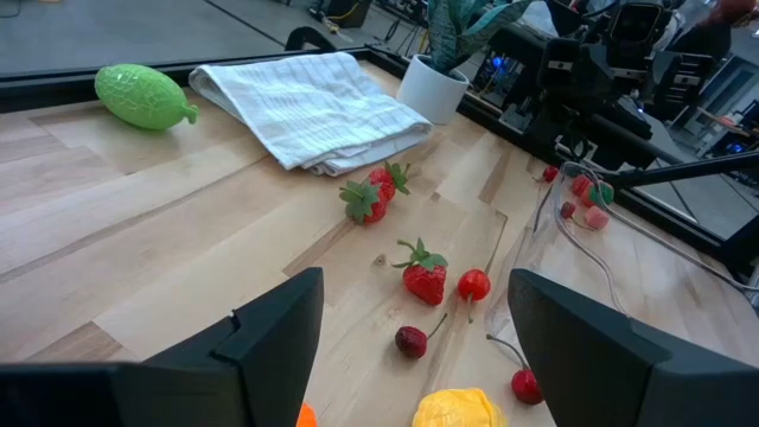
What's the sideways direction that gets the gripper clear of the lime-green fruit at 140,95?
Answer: right
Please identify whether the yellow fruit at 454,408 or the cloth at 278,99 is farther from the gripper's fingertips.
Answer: the cloth
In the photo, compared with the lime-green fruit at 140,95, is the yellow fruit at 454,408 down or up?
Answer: down
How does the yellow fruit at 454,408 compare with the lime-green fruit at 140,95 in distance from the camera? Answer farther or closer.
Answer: closer
